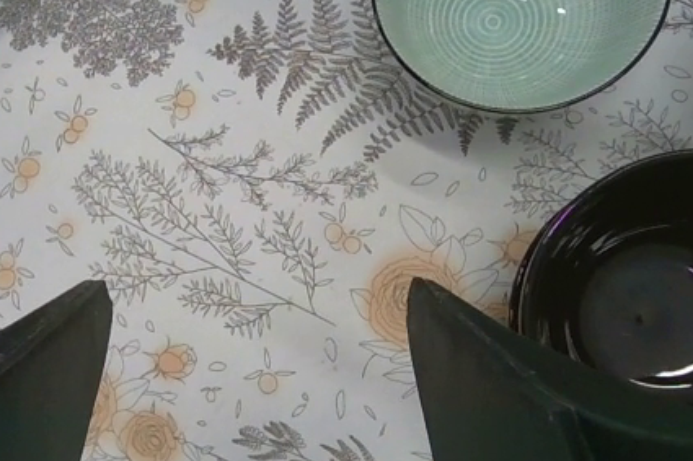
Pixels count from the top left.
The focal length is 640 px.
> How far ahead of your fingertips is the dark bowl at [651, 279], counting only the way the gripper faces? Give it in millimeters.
roughly 52mm
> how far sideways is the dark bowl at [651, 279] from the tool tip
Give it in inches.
right by 6in
